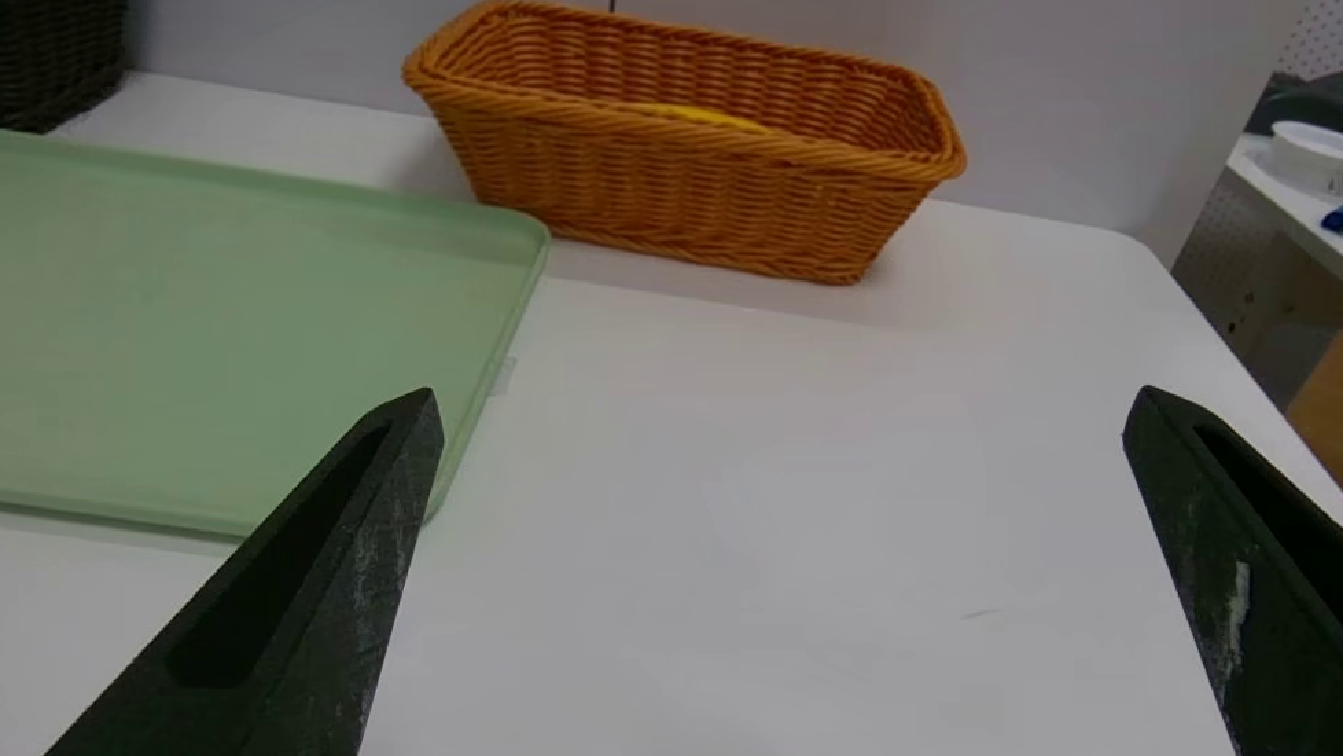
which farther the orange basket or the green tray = the orange basket
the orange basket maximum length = 0.26 m
